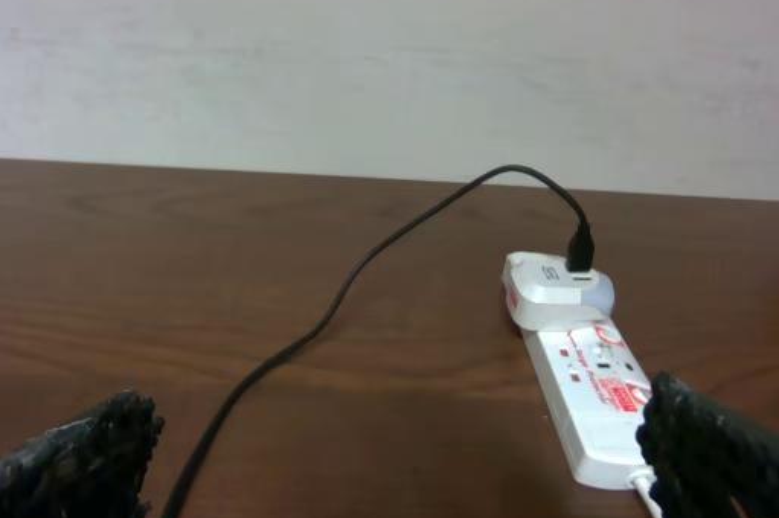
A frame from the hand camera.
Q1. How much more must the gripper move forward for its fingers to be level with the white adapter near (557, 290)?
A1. 0.218 m.

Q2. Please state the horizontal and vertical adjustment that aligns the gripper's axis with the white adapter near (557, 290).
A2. 0.114 m right and 0.090 m down.

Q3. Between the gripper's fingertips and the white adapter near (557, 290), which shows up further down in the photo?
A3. The gripper's fingertips.

